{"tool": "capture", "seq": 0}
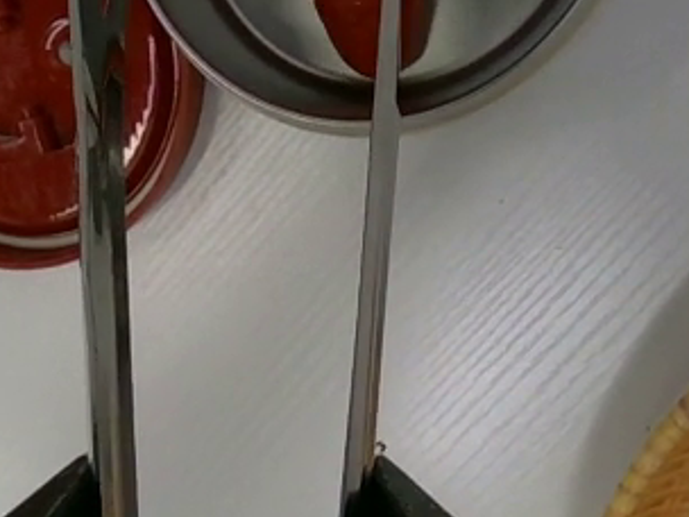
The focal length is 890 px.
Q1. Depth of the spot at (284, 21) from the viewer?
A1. About 24.9cm.

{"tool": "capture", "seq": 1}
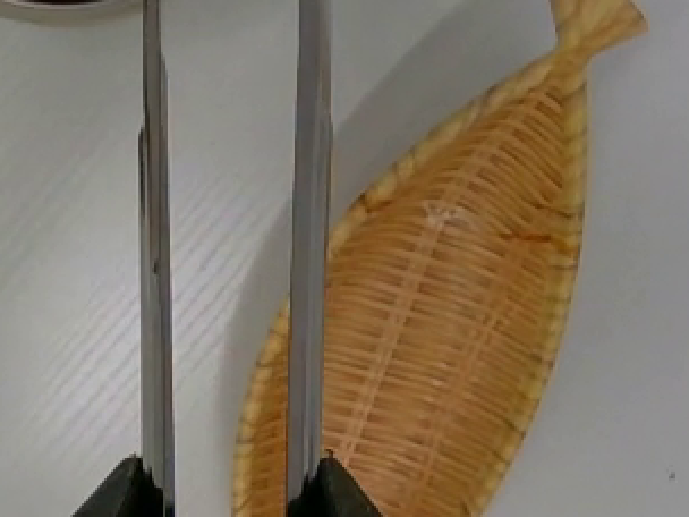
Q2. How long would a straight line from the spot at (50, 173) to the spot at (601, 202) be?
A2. Around 20.3cm.

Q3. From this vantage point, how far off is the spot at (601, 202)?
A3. That's 35.0cm.

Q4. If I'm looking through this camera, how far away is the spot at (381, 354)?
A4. That's 33.4cm.

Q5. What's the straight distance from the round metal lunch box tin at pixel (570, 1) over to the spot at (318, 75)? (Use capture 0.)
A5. Close to 6.6cm.

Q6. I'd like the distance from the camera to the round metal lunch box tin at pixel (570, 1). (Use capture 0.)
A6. I'd say 23.7cm.

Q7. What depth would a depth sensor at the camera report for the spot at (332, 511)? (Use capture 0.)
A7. Its depth is about 29.1cm.

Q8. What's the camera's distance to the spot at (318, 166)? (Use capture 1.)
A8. It's about 31.4cm away.

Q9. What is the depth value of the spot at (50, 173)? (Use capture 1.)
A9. Estimated at 29.0cm.

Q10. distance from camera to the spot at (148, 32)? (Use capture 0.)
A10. 24.9cm or so.

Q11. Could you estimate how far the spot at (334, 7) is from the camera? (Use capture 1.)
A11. 30.2cm from the camera.

